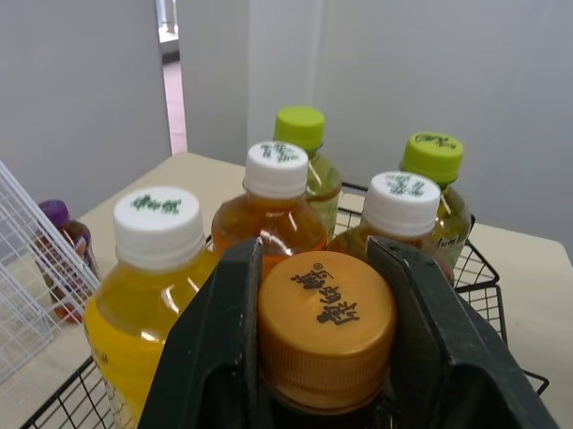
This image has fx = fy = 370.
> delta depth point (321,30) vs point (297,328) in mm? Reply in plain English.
997 mm.
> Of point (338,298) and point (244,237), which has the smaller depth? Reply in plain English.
That would be point (338,298).
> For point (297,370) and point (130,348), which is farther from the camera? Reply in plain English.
Point (130,348) is further away.
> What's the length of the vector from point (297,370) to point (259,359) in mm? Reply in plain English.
Estimated: 11 mm.
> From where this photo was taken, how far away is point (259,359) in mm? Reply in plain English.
Roughly 78 mm from the viewpoint.
